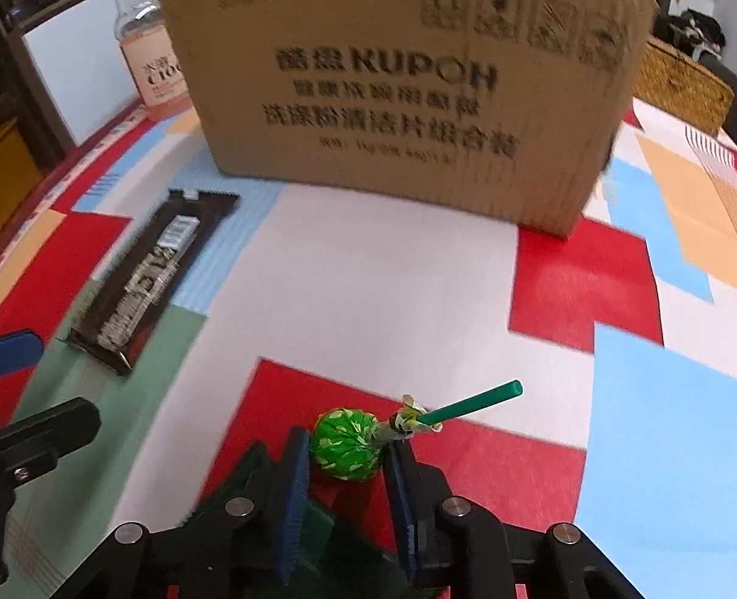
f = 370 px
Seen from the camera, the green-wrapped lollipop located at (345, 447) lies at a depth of 106 mm.
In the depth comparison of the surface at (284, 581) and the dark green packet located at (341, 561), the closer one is the surface at (284, 581).
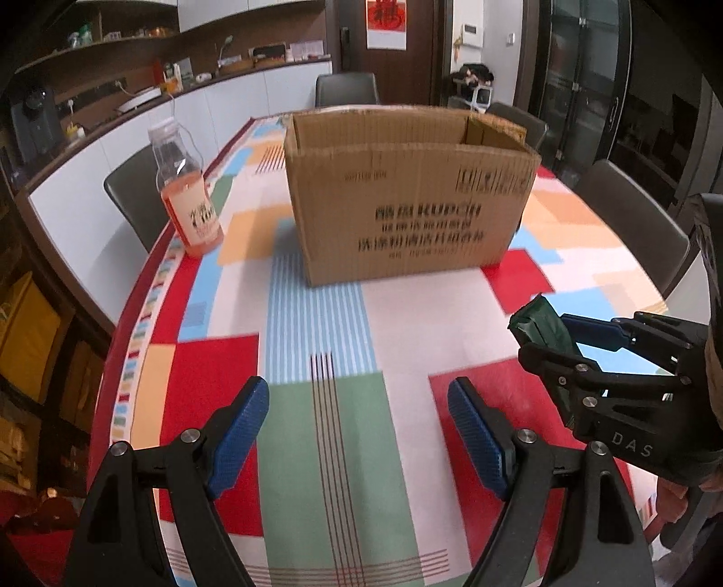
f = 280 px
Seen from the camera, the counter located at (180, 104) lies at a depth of 1011 mm.
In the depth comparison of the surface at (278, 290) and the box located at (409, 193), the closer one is the box located at (409, 193).
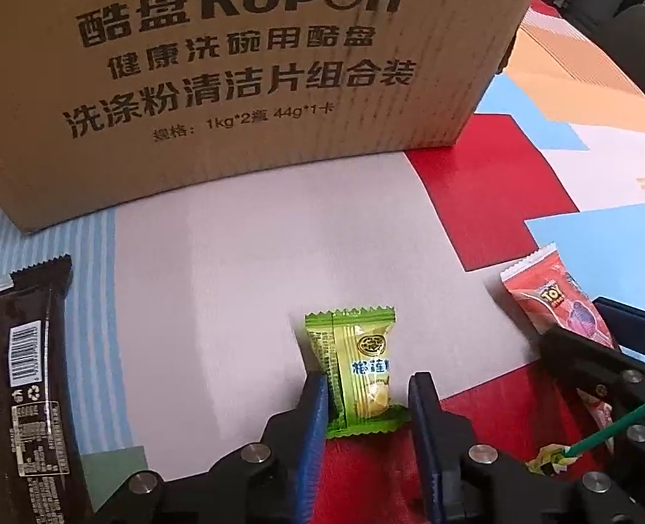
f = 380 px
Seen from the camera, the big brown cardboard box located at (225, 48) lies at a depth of 108 mm.
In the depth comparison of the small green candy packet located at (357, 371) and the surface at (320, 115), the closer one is the small green candy packet located at (357, 371).
